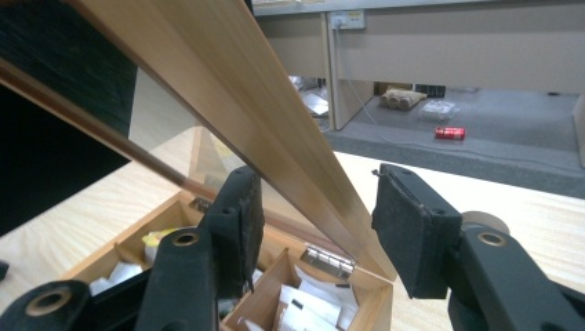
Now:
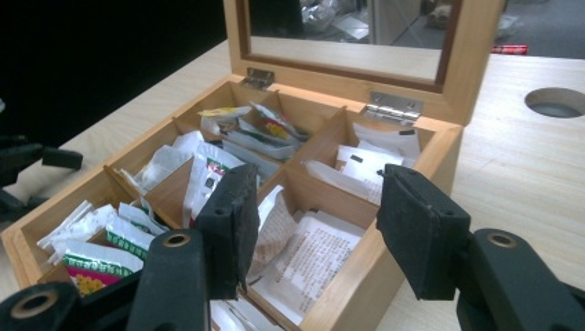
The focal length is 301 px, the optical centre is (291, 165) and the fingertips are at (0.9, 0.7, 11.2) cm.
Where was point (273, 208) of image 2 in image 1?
out of view
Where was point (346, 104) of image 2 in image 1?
[288, 244]
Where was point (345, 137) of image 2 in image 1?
[288, 277]
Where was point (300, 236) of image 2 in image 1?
out of view
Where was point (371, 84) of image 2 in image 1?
[307, 234]
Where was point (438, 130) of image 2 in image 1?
[370, 288]
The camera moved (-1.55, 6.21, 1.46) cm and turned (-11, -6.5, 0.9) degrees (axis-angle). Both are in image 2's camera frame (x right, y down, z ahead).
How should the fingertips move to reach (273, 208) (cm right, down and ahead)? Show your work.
Same point in image 1: out of view, so can't triangulate
Estimated depth ≈ 16.4 cm
Right of the camera = (x - centre x) * depth / focal length = (273 - 291) * 16.4 / 301 = -1.0 cm
Down from the camera = (y - centre y) * depth / focal length = (208 - 165) * 16.4 / 301 = 2.3 cm
From the fingertips = (right, down, depth) - fingertips = (-1.0, 2.3, 16.4) - (0.9, 0.7, 11.2) = (-1.9, 1.6, 5.2) cm
Would closing now pinch that exact spot? no
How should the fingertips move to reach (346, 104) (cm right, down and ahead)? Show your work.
Same point in image 1: (288, 244)
Lens distortion: small
Corrected for the turn = (288, 244) rotated by (11, 6.5, -0.9) degrees = (323, 184)
Shift in y = 184 - 104 = 80 px
Pixels from centre = 184 - 165 = 19 px
Depth = (focal length * move down - pixels from centre * move ahead) / shift = (301 * 6.21 - 19 * 1.46) / 80 = (1869.21 - 27.74) / 80 = 1841.47 / 80 = 23.0 cm
Right of the camera = (x - centre x) * depth / focal length = (346 - 291) * 23.0 / 301 = 4.2 cm
Down from the camera = (y - centre y) * depth / focal length = (104 - 165) * 23.0 / 301 = -4.7 cm
From the fingertips = (right, down, depth) - fingertips = (4.2, -4.7, 23.0) - (0.9, 0.7, 11.2) = (3.3, -5.4, 11.8) cm
Would closing now pinch that exact spot? no
